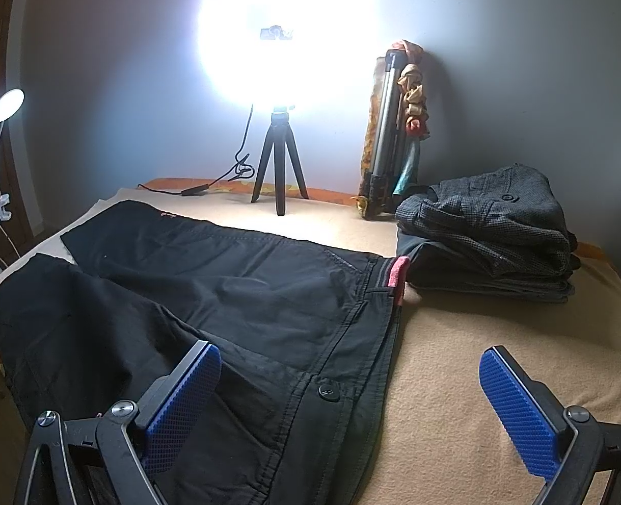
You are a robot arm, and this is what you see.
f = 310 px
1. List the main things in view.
Dark trousers, folded clothes, bright lamp on a tripod, cable, gripper jaws
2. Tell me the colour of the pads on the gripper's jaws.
The pads on the gripper's jaws are blue.
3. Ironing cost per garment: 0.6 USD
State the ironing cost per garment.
The ironing cost is 0.6 USD per garment.
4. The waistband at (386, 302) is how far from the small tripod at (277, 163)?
~32.2 centimetres.
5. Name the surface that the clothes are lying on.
A tan cloth-covered surface
